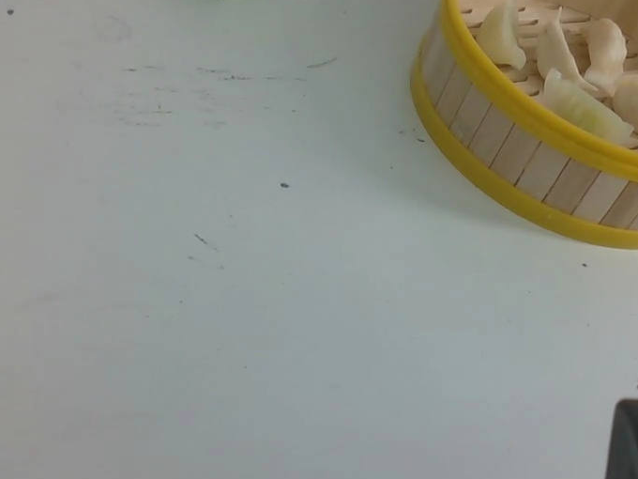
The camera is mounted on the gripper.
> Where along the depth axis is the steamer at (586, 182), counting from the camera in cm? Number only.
45.6
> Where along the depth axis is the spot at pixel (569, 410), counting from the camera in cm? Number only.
39.7
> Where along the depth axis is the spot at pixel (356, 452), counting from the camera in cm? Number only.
35.2
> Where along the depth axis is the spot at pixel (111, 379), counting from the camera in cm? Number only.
34.5
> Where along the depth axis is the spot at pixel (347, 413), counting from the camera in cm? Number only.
36.3
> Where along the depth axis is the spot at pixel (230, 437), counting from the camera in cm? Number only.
34.2
